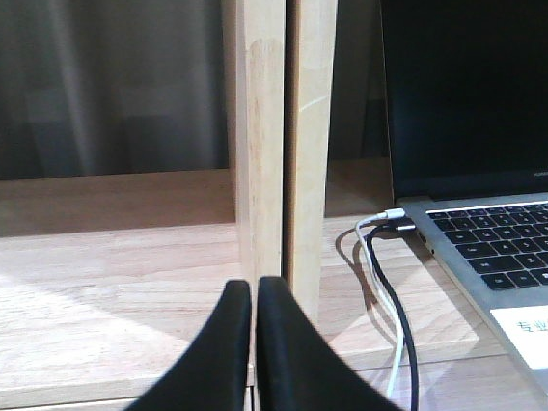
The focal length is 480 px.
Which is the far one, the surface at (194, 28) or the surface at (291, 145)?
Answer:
surface at (194, 28)
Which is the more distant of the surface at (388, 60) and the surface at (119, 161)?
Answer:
surface at (119, 161)
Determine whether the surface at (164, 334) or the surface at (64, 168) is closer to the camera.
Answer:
surface at (164, 334)
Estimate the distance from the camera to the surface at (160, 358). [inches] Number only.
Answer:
11.8
